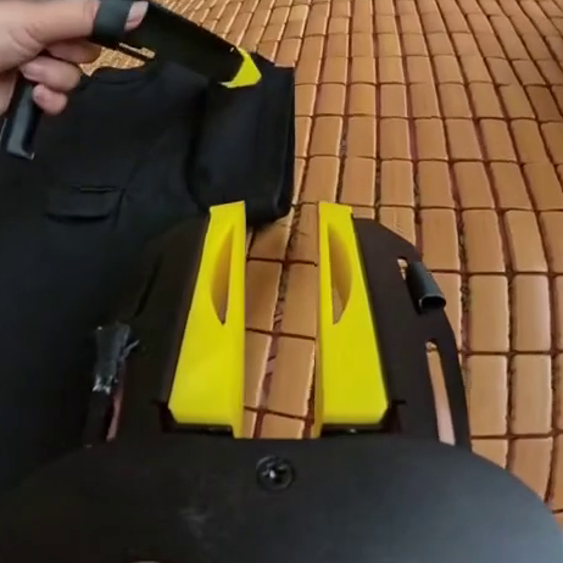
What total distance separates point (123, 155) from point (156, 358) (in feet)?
0.882

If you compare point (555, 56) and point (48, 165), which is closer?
point (555, 56)

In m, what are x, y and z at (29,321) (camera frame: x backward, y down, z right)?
(-0.231, 0.041, -0.199)

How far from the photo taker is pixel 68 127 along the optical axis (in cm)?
32.7

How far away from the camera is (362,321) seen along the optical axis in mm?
78

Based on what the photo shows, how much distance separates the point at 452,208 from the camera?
188mm

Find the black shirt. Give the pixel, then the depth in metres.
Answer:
[44, 244], 0.260 metres

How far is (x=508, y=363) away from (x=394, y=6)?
36.6 cm

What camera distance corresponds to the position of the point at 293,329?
0.609 ft

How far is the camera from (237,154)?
228 millimetres

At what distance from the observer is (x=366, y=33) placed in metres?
0.268

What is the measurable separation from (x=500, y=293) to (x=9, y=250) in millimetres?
399

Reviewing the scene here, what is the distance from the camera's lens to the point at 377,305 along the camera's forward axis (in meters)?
0.081

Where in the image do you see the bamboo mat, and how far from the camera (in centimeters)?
(470, 98), 21.4 centimeters

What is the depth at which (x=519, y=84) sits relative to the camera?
8.10 inches

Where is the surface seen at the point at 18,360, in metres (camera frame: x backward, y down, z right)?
(-0.221, 0.072, -0.202)

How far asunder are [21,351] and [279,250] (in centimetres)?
21.7

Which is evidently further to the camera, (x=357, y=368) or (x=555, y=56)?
(x=555, y=56)

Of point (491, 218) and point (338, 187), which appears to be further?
point (338, 187)
